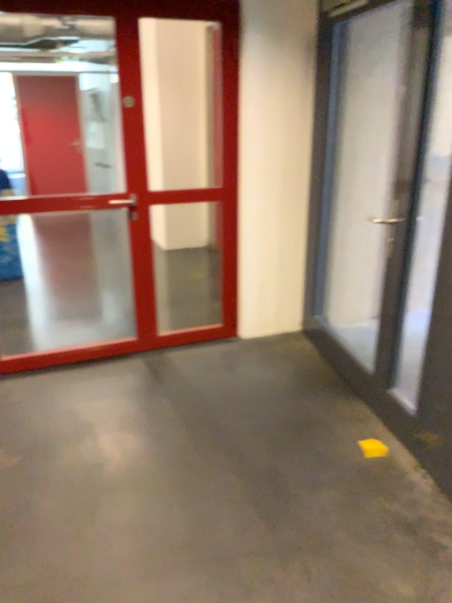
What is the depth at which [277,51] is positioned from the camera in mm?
3102

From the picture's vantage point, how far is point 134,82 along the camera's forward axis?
9.61 ft

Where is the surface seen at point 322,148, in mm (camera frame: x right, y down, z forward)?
(632, -950, 3295)

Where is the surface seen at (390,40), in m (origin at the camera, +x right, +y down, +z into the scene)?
(1.05, -1.61, 3.21)

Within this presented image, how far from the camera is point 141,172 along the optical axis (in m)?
3.13

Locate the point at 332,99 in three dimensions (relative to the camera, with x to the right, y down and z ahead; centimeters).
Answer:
(67, -124, 320)

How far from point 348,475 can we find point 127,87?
2.40 metres

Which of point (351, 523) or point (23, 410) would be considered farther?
point (23, 410)

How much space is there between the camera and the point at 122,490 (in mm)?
2223

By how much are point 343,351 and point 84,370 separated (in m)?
1.65

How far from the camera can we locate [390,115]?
11.0 ft

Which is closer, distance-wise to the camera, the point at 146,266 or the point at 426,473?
the point at 426,473

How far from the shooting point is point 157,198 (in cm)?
321

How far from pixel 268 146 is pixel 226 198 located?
17.0 inches

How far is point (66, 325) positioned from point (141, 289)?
0.93m

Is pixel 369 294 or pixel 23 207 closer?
pixel 23 207

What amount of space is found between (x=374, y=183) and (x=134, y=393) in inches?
83.9

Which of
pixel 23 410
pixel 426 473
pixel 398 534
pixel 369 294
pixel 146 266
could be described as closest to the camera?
pixel 398 534

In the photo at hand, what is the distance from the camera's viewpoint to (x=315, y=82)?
3.20 m

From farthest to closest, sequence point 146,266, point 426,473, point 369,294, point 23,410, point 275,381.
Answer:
1. point 369,294
2. point 146,266
3. point 275,381
4. point 23,410
5. point 426,473

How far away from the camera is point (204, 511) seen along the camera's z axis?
2.11 m

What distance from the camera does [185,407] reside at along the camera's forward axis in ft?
9.28

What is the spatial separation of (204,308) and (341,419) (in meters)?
1.88
